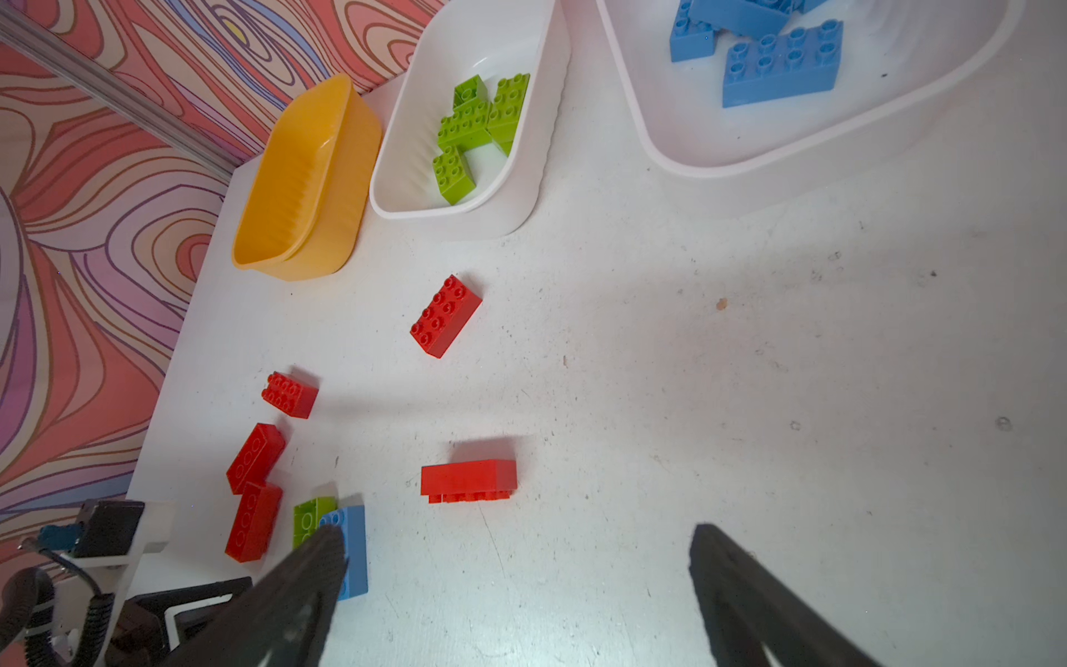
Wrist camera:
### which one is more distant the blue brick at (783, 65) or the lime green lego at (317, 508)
The lime green lego, it's more distant.

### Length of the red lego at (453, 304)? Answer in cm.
Around 6.3cm, longest side.

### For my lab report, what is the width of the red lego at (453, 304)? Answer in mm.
roughly 35mm

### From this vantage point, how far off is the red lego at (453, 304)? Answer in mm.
Somewhere near 324mm.

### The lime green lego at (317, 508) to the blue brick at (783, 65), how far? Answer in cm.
47.5cm or so.

